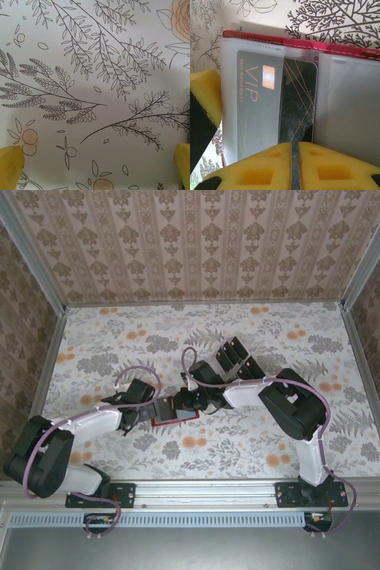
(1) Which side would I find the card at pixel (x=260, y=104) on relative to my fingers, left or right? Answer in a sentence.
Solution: Relative to the end effector, the card at pixel (x=260, y=104) falls on the left.
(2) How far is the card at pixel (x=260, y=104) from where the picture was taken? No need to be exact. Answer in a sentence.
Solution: The camera is separated from the card at pixel (x=260, y=104) by 110 mm.
